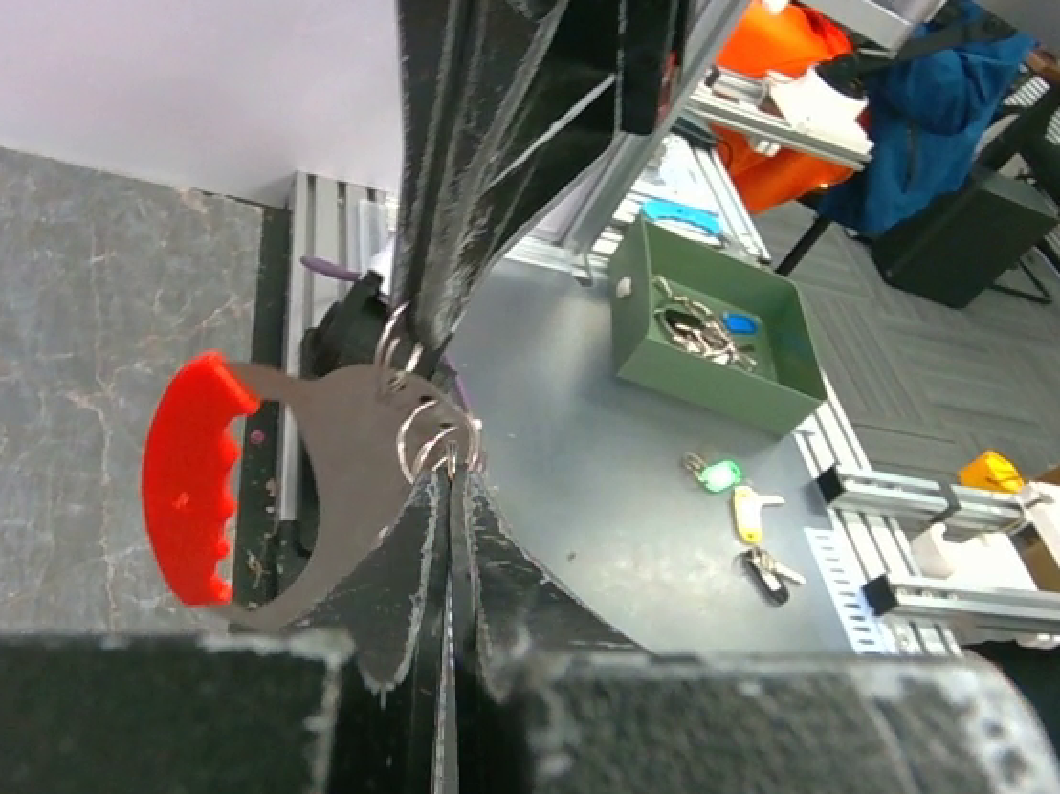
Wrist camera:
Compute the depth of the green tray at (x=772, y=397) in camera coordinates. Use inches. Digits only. 30.4
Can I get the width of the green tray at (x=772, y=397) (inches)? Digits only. 8.6
